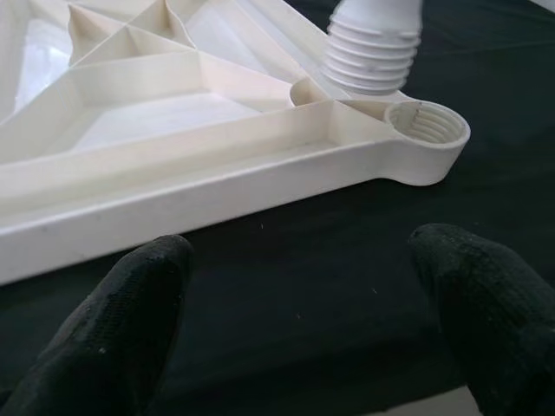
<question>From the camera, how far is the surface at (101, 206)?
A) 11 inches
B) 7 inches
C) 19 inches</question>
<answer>B</answer>
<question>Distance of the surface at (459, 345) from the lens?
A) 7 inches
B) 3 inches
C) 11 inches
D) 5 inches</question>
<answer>B</answer>
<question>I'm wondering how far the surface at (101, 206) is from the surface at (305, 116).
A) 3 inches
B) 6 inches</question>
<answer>B</answer>
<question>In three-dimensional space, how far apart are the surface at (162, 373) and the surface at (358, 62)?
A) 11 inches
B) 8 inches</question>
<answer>B</answer>
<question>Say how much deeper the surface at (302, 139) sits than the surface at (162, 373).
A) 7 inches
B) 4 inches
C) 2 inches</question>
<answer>A</answer>
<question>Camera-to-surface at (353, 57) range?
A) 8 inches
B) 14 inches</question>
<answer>A</answer>
